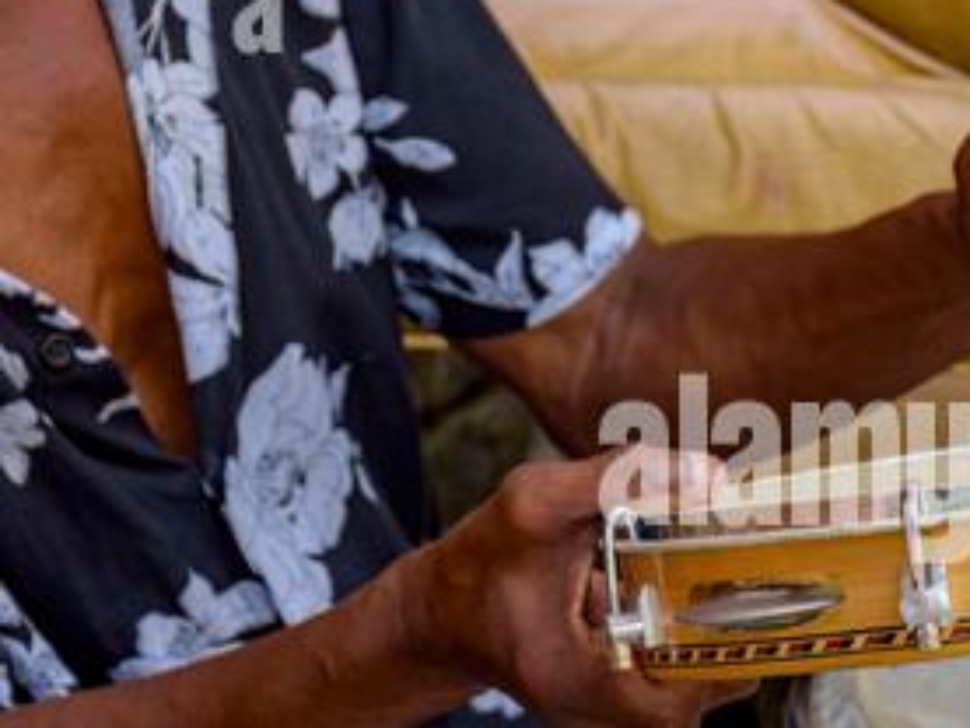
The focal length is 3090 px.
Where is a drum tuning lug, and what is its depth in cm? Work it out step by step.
Pixel: (922, 579)
Edge pixels: (912, 484), (933, 649)
Apparent size = √((933 - 912)² + (649 - 484)²) = 166 px
True size ≈ 4.6 cm
Distance from the camera = focal length · true size / apparent size = 3090 · 4.6 / 166 = 85.6 cm
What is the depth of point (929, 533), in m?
0.860
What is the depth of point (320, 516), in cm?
112.4
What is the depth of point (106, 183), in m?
1.064
